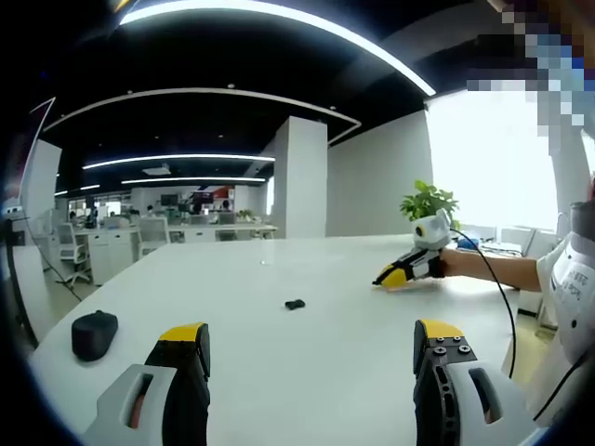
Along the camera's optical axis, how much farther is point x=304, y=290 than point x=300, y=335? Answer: 16 cm.
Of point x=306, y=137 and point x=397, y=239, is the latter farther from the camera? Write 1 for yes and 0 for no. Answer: 0
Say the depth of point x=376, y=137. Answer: 295 cm.
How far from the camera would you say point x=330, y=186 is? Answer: 430 cm.
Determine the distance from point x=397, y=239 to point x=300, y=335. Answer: 127 cm.
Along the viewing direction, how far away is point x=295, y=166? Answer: 303 cm.
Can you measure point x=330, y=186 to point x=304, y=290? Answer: 413 cm.
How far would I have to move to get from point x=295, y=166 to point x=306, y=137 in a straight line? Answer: 56 cm.
